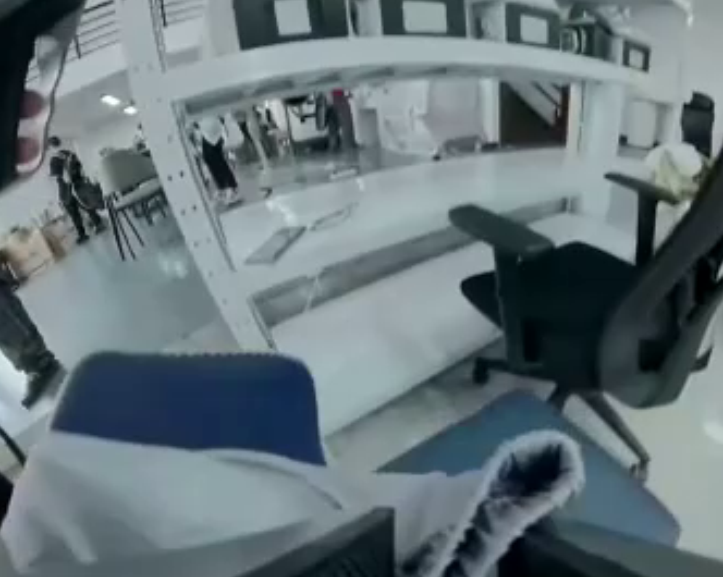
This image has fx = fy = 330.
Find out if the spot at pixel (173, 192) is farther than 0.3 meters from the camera yes
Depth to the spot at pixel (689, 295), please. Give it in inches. about 16.4 inches
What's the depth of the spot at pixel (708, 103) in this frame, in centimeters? about 187.8 centimeters
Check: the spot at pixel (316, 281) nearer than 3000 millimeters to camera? yes
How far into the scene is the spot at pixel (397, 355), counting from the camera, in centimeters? about 105.9 centimeters
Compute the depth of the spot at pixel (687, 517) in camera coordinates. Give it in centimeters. about 44.4 centimeters
